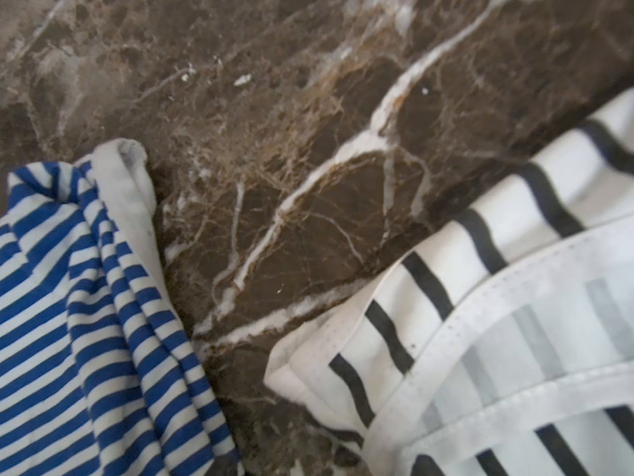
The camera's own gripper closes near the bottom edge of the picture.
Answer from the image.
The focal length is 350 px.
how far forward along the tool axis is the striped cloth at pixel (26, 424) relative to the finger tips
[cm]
4.3 cm or so.
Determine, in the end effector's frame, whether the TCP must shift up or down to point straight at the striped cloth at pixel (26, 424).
Go down.
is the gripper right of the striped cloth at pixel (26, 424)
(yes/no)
Yes.
